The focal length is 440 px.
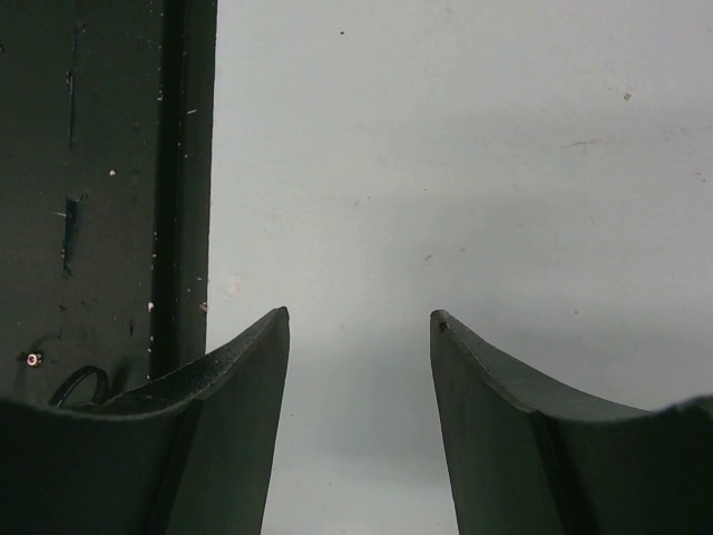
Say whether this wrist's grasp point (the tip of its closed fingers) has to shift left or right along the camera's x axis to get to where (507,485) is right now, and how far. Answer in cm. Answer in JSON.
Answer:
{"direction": "right", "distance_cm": 2.5}

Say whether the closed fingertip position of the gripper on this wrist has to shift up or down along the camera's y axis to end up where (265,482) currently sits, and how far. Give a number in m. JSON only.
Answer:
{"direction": "down", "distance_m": 0.038}

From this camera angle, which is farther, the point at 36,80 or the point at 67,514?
the point at 36,80

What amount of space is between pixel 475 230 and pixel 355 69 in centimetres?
12.2

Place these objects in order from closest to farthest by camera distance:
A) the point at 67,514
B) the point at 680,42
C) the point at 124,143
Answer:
1. the point at 67,514
2. the point at 680,42
3. the point at 124,143

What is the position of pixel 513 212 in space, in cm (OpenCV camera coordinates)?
(8.7, -3.3, 25.0)

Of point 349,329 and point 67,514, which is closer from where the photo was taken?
point 67,514

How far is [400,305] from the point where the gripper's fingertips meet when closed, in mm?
108

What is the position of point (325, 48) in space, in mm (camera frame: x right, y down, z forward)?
(-22, -138, 269)

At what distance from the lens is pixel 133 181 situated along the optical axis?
10.90 inches

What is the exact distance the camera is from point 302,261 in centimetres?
26.4

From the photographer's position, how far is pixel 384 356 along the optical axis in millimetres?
254

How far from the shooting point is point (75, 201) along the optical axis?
27.9 cm

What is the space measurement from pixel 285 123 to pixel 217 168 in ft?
0.168

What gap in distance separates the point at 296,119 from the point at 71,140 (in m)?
0.150

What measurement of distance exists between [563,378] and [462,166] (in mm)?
133

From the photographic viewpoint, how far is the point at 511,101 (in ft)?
0.831

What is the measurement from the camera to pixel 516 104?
253 millimetres

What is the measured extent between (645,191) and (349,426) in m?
0.215

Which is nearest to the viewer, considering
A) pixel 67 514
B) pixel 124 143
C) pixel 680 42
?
pixel 67 514

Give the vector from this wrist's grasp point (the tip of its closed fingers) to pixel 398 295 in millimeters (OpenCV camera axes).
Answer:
(23, -2, 106)

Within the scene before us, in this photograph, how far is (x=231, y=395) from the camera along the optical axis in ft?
0.274

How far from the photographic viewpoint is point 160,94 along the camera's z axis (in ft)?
0.916

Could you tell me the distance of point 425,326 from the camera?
0.828 feet

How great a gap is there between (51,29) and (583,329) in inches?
15.17

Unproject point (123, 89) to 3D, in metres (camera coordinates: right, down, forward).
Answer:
(-0.155, -0.117, 0.280)

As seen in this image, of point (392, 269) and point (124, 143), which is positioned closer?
point (392, 269)
